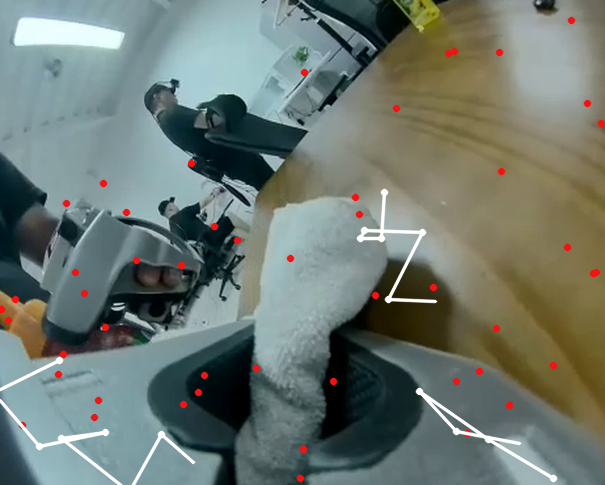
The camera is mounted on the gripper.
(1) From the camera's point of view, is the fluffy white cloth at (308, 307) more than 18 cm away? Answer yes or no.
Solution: No.
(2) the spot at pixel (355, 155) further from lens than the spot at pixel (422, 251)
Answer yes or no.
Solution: Yes.
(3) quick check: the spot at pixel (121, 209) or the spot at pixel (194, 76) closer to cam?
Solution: spot at pixel (194, 76)
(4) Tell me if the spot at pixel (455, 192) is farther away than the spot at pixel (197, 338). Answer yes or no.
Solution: Yes.
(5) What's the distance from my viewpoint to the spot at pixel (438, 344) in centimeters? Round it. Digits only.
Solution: 8
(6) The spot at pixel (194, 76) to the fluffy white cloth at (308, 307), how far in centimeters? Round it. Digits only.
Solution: 288
